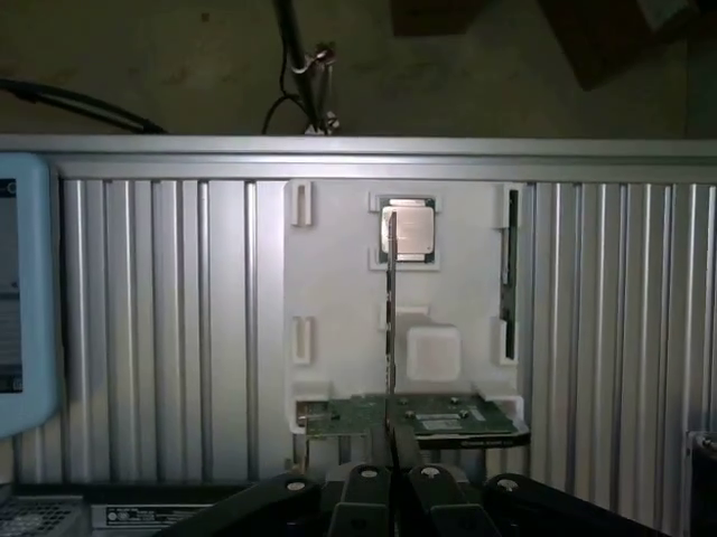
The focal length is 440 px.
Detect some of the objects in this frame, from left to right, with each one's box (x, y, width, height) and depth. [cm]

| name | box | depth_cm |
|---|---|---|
| light blue tablet | [0, 153, 59, 284] | 32.1 |
| silver CPU chip | [381, 199, 54, 64] | 34.6 |
| brown cardboard box | [539, 0, 161, 90] | 108.1 |

